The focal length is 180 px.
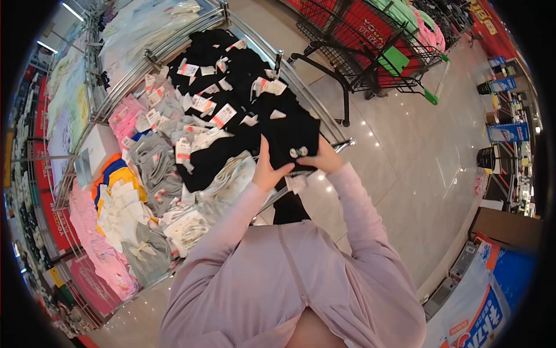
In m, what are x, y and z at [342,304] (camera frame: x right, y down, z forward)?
(0.089, 0.175, 0.184)

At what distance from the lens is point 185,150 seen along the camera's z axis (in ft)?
1.771

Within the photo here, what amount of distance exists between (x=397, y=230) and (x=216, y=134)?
193.7 cm

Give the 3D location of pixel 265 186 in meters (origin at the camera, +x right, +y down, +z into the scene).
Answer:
(-0.026, 0.024, 0.391)

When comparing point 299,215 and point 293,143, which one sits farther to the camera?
point 299,215

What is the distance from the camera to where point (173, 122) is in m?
0.534

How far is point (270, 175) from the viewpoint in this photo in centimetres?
39.4

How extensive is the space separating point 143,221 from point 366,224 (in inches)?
28.31

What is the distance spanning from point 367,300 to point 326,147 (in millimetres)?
308

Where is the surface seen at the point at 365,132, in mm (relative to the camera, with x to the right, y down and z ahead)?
(801, -391, 1443)

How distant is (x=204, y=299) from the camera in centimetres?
20.9

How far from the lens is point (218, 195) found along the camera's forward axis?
0.545m

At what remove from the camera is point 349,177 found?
1.169 ft

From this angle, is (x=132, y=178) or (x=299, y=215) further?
(x=299, y=215)

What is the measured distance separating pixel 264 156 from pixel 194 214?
30.8 cm

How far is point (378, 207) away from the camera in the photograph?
4.857 ft

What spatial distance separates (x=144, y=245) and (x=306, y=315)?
678mm

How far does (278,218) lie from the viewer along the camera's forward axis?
792 millimetres

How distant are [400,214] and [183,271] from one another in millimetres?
1934

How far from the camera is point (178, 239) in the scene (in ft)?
1.691
